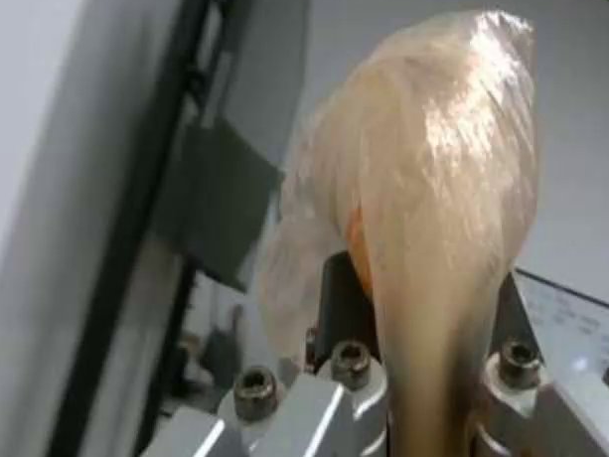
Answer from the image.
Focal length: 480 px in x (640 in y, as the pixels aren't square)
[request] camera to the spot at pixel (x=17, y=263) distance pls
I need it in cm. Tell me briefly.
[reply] 68.4 centimetres or so.
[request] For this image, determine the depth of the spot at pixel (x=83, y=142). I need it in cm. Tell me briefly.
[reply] Roughly 75.1 centimetres.
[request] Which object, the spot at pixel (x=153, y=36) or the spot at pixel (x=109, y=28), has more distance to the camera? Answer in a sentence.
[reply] I think the spot at pixel (x=153, y=36).
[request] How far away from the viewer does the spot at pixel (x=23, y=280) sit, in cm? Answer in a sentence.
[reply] That's 70.4 centimetres.
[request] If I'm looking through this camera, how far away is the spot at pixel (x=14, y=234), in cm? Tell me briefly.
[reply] 67.1 centimetres from the camera.
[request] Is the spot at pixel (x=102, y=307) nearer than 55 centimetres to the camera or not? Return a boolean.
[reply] False
